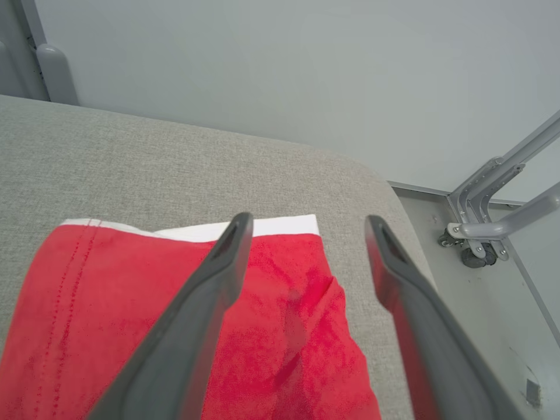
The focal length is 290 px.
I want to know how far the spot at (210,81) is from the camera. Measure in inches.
20.1 inches

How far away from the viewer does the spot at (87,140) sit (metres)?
0.230 metres

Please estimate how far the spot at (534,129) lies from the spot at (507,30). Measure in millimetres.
297 millimetres

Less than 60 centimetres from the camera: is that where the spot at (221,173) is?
Yes

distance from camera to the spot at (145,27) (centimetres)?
43.5 centimetres

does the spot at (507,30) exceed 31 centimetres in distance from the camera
Yes

